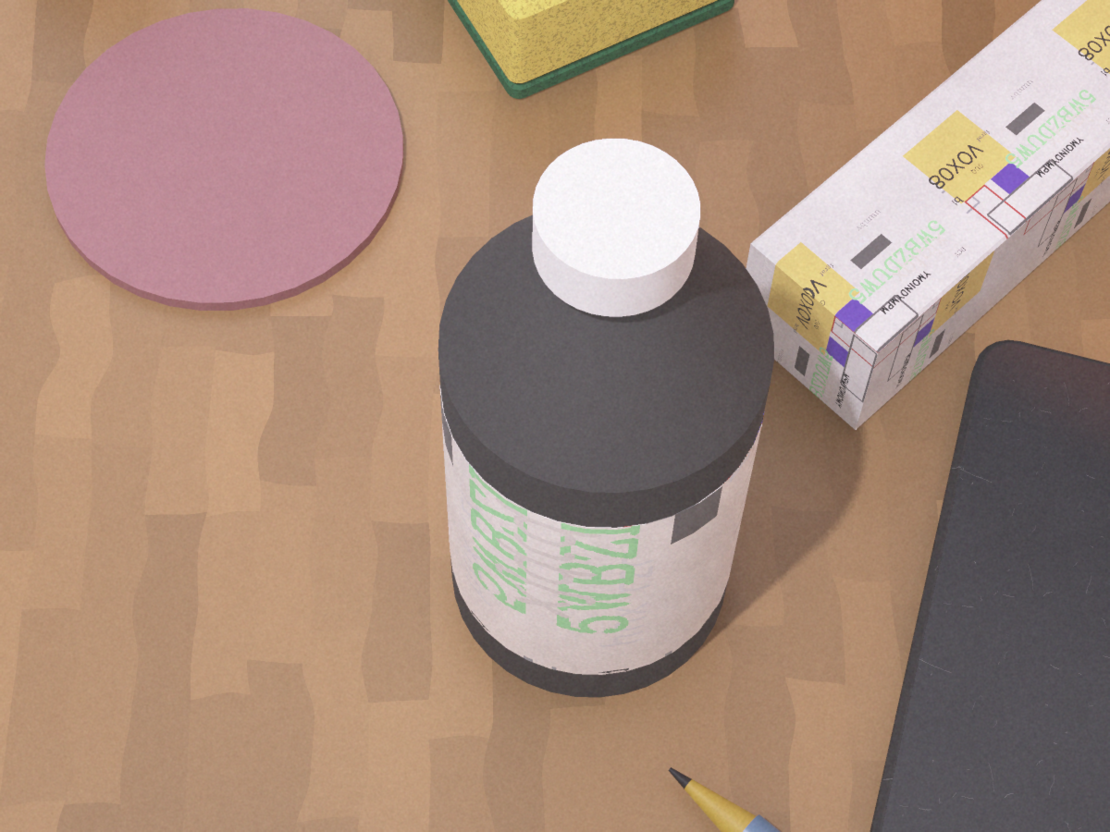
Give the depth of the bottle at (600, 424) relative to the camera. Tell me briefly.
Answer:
The bottle at (600, 424) is at a depth of 412mm.
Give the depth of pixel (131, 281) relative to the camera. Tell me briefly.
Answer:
Pixel (131, 281) is at a depth of 563mm.
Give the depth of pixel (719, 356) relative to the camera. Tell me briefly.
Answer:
Pixel (719, 356) is at a depth of 416mm.
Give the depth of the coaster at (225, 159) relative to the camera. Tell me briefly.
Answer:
The coaster at (225, 159) is at a depth of 581mm.
